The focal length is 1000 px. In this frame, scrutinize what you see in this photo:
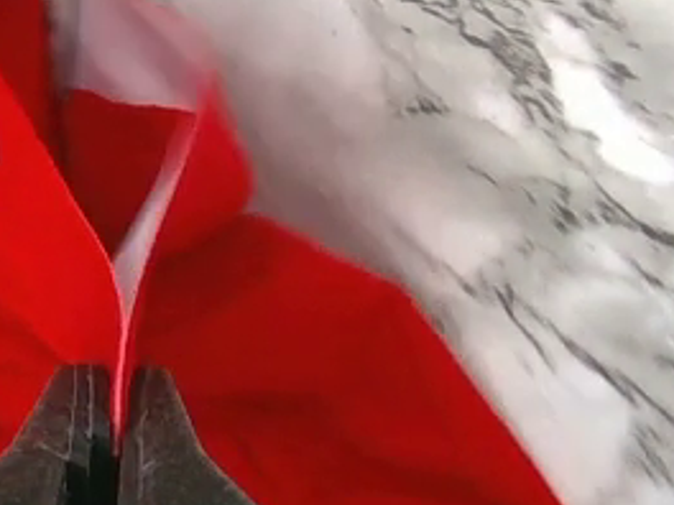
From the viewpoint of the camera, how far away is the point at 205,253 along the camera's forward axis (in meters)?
0.21

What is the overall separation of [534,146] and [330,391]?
0.210ft

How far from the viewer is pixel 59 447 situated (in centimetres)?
10.3

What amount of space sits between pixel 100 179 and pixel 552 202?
0.317 ft

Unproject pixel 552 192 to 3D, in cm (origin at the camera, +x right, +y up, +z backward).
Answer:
(4.1, 1.2, -20.4)

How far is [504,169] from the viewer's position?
0.675ft

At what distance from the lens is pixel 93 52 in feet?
0.74

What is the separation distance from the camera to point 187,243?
20.4cm

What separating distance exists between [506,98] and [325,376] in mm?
67

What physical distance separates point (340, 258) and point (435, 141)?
0.03 meters

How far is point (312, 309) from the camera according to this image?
208 mm

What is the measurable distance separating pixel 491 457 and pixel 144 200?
9.0 cm

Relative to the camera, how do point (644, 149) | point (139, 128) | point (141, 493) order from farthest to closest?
point (139, 128)
point (644, 149)
point (141, 493)

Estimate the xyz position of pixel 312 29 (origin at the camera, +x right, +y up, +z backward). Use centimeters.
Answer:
(-0.6, 4.7, -21.4)

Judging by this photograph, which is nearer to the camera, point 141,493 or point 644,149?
point 141,493

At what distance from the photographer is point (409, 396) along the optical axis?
0.21 meters

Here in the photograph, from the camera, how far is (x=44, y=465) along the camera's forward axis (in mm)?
97

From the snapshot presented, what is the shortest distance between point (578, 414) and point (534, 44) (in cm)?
7.3

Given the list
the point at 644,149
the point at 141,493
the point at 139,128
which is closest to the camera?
the point at 141,493

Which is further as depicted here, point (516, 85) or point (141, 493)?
point (516, 85)

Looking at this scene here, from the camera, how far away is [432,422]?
0.684 ft

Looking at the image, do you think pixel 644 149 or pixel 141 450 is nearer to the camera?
pixel 141 450

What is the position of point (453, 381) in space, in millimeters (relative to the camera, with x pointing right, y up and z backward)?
(23, -26, -207)
